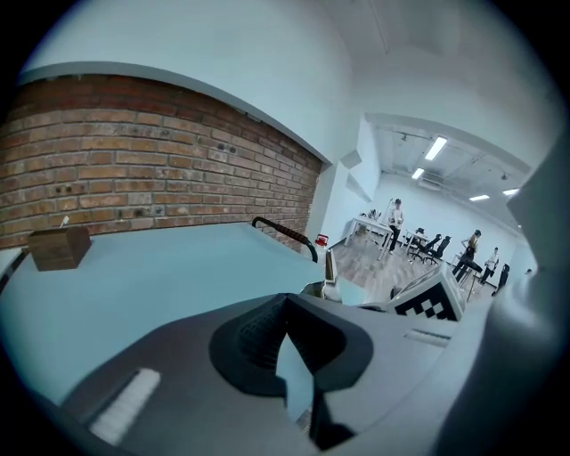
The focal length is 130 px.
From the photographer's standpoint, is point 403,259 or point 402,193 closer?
point 403,259

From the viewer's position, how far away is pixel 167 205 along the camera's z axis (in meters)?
0.509

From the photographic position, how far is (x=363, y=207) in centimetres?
419.1

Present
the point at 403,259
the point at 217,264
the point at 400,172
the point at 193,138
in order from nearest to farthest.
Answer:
the point at 217,264 < the point at 193,138 < the point at 403,259 < the point at 400,172

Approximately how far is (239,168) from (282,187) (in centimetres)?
42.0

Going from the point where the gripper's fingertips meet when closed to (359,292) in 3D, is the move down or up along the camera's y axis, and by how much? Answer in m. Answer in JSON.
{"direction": "down", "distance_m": 0.187}

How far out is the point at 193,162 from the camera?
0.535 m

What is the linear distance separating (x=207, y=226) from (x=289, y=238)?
0.891 meters

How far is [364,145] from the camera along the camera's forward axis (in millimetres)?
1332

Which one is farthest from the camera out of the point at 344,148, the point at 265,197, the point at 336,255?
the point at 336,255

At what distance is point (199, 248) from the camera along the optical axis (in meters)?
0.472

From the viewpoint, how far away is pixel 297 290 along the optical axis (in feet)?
1.278

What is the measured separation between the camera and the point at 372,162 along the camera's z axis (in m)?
2.821

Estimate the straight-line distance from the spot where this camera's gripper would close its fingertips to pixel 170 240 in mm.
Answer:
587

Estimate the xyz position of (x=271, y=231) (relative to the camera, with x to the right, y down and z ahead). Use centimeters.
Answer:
(-10.9, 3.2, 114.0)

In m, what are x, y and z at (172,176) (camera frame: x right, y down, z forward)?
(-0.507, -0.231, 0.485)

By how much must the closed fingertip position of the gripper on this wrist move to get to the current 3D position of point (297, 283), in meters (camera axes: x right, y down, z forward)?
(0.039, 0.134, 0.316)

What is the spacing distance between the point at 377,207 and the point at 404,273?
317.2cm

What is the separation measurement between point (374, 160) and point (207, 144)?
12.978ft

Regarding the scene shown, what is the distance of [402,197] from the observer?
4.081 meters

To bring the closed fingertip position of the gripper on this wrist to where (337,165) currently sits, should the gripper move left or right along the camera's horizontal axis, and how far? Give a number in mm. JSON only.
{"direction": "right", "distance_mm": 568}

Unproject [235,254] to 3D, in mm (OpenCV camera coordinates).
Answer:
(-190, 106, 505)

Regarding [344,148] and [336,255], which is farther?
[336,255]

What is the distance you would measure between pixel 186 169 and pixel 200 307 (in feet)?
1.952

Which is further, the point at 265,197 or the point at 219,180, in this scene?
the point at 265,197

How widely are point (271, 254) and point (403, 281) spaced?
2.775m

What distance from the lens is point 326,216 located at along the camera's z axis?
4.864 ft
